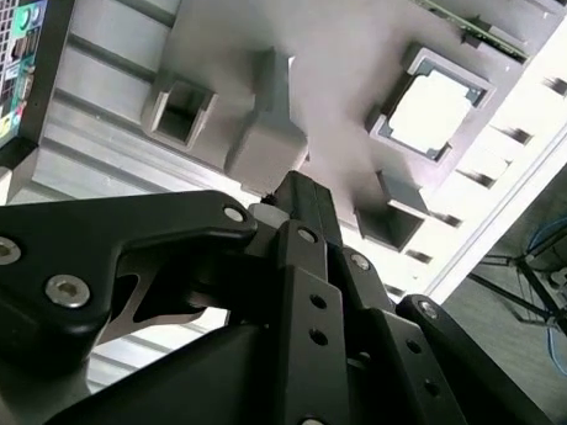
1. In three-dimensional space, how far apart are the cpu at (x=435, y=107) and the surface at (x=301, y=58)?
about 93 mm
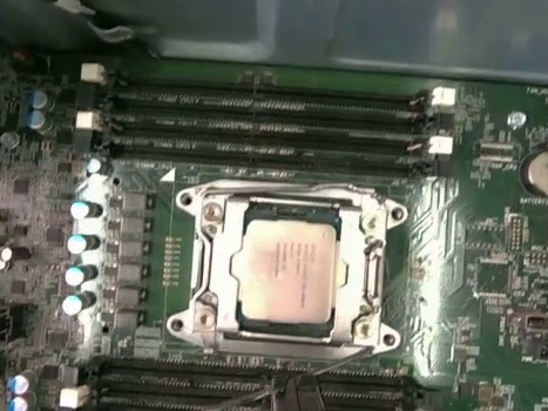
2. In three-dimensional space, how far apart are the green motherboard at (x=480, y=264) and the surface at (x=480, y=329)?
about 29 mm
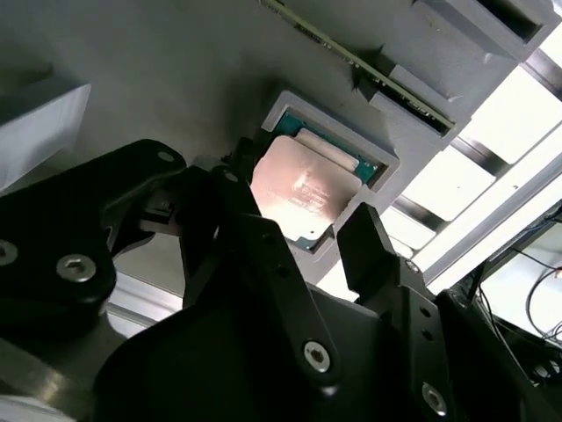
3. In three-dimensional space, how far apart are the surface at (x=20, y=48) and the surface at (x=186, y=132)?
about 69 mm
